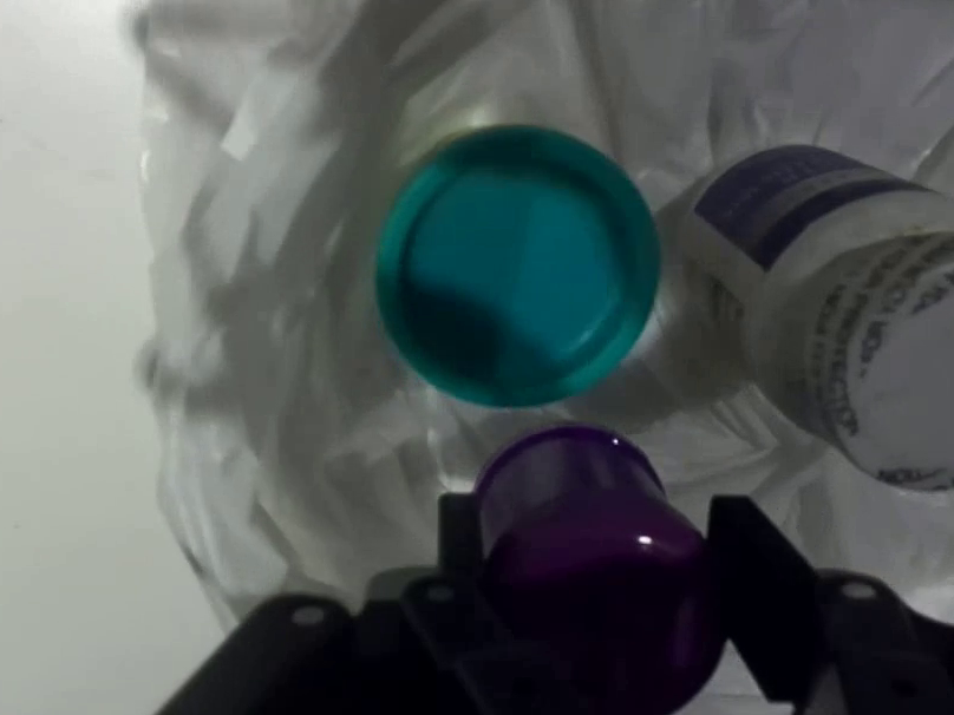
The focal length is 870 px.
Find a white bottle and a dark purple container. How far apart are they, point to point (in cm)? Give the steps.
White bottle: at (916, 334), depth ≈ 12.9 cm
Dark purple container: at (596, 579), depth ≈ 14.0 cm
Offset across the image ≈ 6.0 cm
Depth offset = 14.0 - 12.9 = 1.1 cm
Straight-line distance = sqrt(offset across the image^2 + depth offset^2) = sqrt(6.0^2 + 1.1^2) = 6.1 cm
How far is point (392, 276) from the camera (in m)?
0.154
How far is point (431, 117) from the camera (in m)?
0.185
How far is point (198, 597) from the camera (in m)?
0.259
